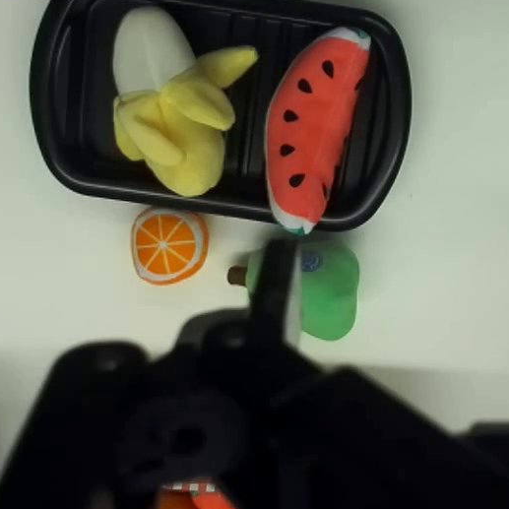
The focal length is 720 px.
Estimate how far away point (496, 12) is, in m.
0.497
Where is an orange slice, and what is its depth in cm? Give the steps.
Location: (167, 231)
Opposite edges: (132, 246), (207, 246)
Span in pixels = 207 − 132 = 75 px
Actual span ≈ 5.2 cm
Distance = focal length × actual span ÷ span in pixels = 720 × 5.2 ÷ 75 = 49.9 cm
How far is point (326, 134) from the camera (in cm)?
46.8
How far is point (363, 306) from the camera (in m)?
0.545
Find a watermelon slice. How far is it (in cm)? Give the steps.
Location: (316, 94)
Opposite edges: (278, 221), (337, 27)
Span in pixels = √((337 − 278)² + (221 − 27)²) = 203 px
Actual span ≈ 13.0 cm
Distance = focal length × actual span ÷ span in pixels = 720 × 13.0 ÷ 203 = 46.1 cm
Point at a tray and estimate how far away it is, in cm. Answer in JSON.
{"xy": [228, 18], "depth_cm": 50.0}
